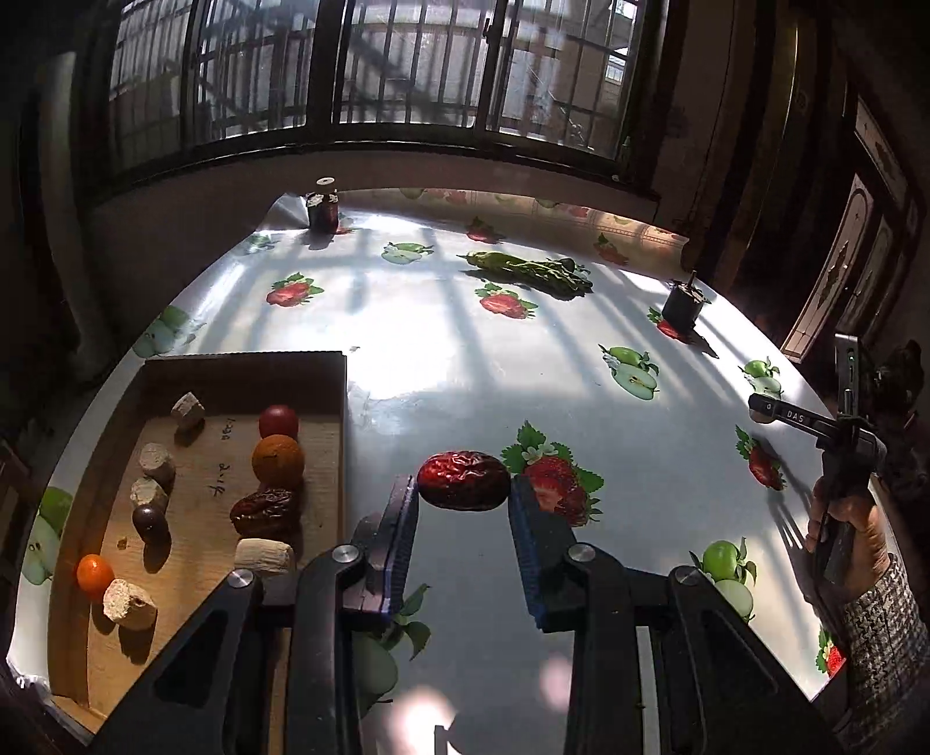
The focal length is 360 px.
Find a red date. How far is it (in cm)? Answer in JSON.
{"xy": [464, 479], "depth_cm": 11.4}
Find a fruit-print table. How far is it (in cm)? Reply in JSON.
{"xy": [442, 348], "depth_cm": 34.6}
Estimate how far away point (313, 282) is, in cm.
42.0
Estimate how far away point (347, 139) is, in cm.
106.4
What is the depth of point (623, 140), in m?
1.090
